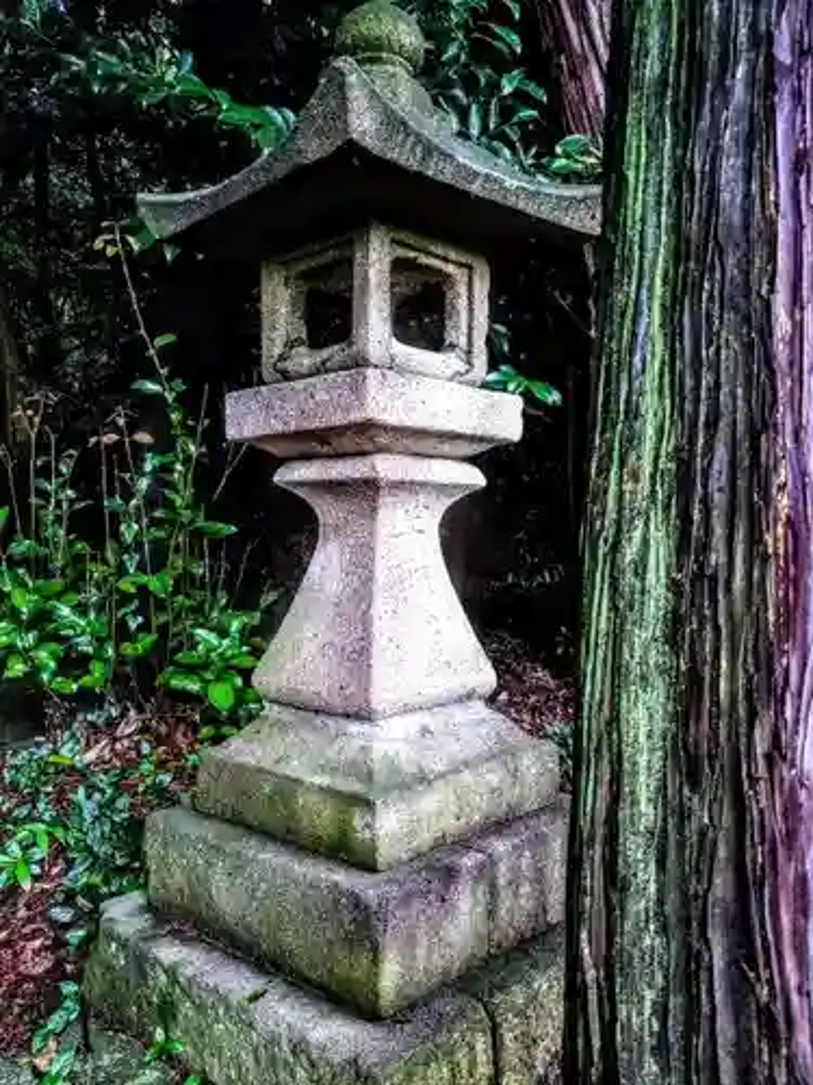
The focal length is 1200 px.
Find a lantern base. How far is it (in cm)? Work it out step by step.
Location: (378, 780)
Edges: (196, 788), (556, 775)
Span in pixels = sqrt((556 - 196)**2 + (788 - 775)**2) = 360 px
Physical span ~ 74.6 cm
Distance from the camera = focal length * physical span / span in pixels = 1200 * 74.6 / 360 = 248.7 cm
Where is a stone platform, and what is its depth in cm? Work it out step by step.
Location: (363, 908)
Edges: (150, 895), (562, 912)
Span in pixels = sqrt((562 - 150)**2 + (912 - 895)**2) = 412 px
Physical span ~ 82.2 cm
Distance from the camera = focal length * physical span / span in pixels = 1200 * 82.2 / 412 = 239.4 cm
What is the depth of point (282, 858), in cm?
241.3
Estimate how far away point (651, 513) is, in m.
1.840
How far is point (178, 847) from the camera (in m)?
2.606
